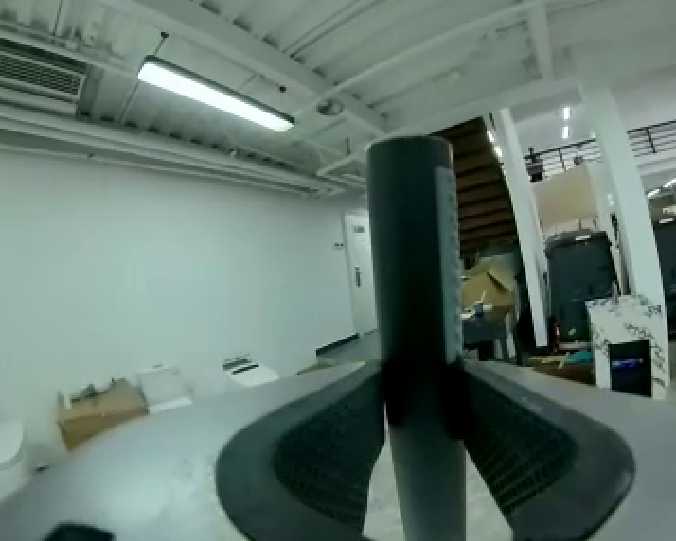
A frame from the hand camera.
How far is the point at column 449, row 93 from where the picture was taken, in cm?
227.5cm.

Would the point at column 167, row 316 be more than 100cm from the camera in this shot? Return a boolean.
True

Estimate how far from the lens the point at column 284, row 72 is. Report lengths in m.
1.773m.

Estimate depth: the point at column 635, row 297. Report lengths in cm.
135.1cm.

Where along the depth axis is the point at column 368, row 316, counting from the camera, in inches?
193.4in.

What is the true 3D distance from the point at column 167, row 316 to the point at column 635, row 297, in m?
3.897m.

